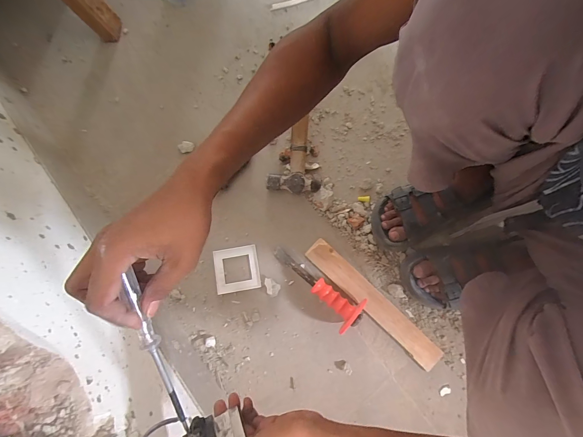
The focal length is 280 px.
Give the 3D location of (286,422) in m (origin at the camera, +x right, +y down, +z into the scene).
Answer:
(-0.006, 0.209, 0.290)

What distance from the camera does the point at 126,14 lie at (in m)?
0.675

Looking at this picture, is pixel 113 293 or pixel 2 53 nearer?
pixel 113 293

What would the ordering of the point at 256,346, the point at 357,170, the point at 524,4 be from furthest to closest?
the point at 357,170
the point at 256,346
the point at 524,4

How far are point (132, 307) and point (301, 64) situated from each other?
0.954ft

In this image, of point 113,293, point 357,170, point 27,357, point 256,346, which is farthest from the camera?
point 357,170

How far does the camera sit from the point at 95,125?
62.9 cm

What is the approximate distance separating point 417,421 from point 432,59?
595 millimetres

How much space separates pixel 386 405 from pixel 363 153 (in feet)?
1.629

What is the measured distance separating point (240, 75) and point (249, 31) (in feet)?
0.412

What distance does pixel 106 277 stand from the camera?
211 mm

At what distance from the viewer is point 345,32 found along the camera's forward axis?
11.94 inches

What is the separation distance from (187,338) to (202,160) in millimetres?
421

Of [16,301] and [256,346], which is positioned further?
[256,346]

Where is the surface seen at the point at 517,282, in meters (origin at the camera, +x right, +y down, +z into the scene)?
(0.312, 0.088, 0.389)

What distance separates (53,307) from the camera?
32.1 centimetres

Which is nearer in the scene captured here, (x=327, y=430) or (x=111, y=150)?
(x=327, y=430)

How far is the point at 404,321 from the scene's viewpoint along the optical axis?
21.36 inches

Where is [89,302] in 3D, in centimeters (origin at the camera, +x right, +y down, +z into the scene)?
(-15.0, 6.2, 21.0)

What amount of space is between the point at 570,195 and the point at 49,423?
53.2 centimetres

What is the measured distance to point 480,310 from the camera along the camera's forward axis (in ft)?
1.215

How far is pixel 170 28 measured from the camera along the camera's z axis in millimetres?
675

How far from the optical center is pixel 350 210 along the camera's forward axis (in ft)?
1.925
